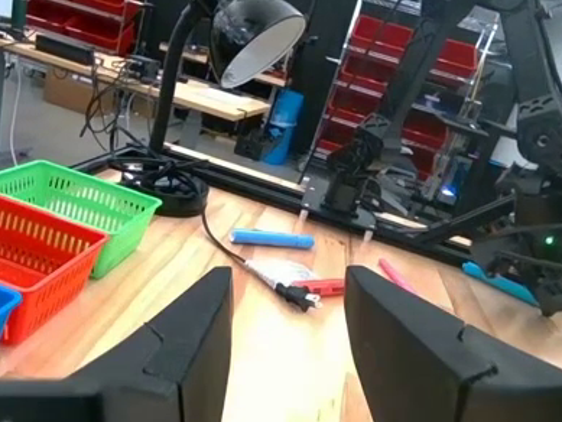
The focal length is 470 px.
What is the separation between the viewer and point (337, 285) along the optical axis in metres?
0.540

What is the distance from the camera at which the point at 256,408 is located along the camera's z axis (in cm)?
34.0

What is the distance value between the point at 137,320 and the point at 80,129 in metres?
3.706

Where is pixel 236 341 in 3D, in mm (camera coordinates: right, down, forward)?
(-40, 114, 406)

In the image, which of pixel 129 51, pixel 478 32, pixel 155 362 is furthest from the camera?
pixel 129 51

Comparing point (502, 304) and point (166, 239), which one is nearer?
point (166, 239)

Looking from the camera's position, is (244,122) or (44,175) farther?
(244,122)

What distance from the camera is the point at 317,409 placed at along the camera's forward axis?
1.176 feet

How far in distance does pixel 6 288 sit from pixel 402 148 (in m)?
0.636

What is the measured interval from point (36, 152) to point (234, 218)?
9.195 feet

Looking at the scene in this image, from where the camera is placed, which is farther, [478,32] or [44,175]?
[478,32]

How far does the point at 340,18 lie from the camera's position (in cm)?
457.6

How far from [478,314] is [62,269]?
1.684 ft

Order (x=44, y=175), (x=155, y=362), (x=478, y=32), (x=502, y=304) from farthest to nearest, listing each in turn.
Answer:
(x=478, y=32), (x=502, y=304), (x=44, y=175), (x=155, y=362)

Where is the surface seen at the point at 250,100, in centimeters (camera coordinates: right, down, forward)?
(-16.3, -57.6, 243.4)

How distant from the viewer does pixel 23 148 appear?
2.957m

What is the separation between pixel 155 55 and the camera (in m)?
4.798

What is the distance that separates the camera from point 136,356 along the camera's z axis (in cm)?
6.3

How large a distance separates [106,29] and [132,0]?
39.2 cm

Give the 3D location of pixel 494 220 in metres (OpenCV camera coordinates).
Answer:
(0.324, 0.014, 0.733)

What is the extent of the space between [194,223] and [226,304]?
53.6cm

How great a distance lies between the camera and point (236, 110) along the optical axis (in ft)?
6.625

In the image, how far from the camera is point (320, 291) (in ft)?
1.711
